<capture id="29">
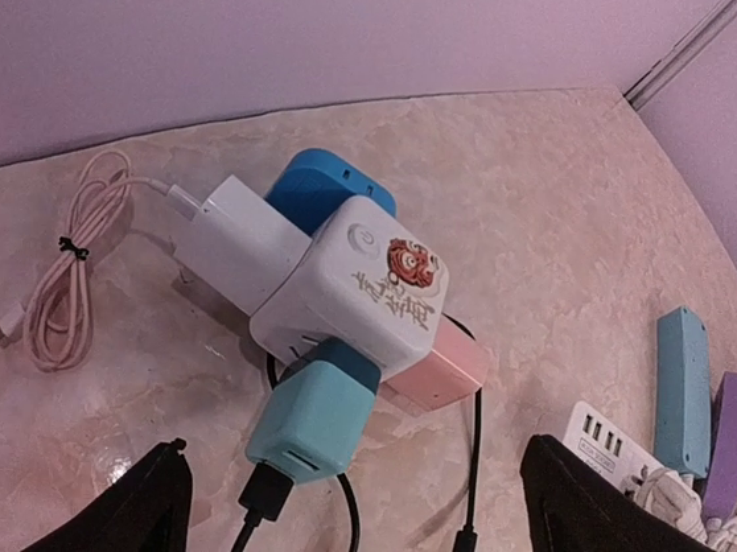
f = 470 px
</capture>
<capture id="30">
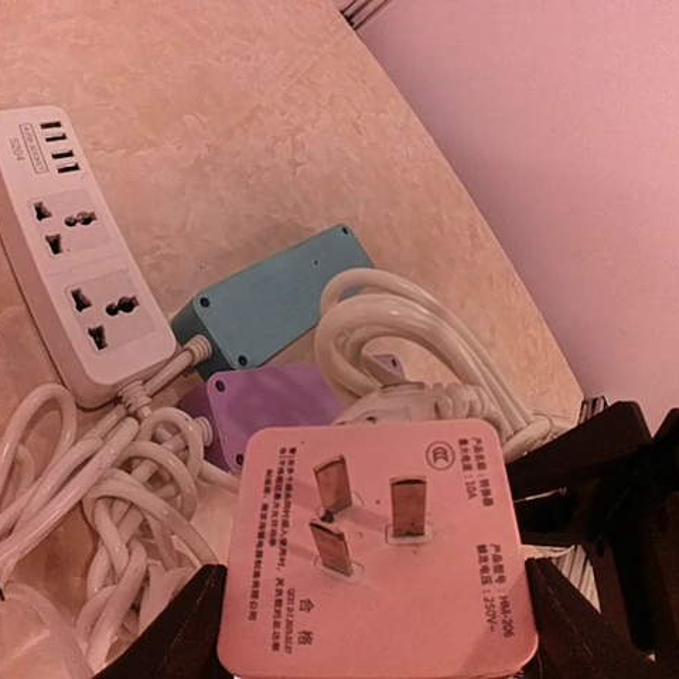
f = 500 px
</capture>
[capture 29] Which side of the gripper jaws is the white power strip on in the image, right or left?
Right
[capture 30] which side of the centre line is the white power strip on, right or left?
Left
